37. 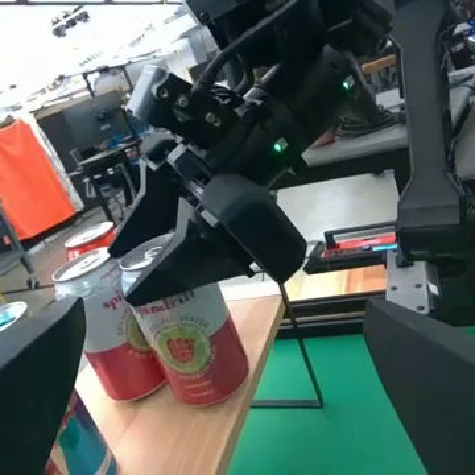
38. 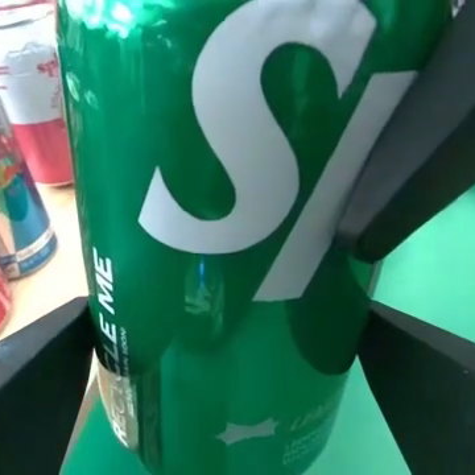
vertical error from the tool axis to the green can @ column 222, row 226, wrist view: up: 35 mm
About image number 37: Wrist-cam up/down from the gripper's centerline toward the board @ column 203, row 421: down
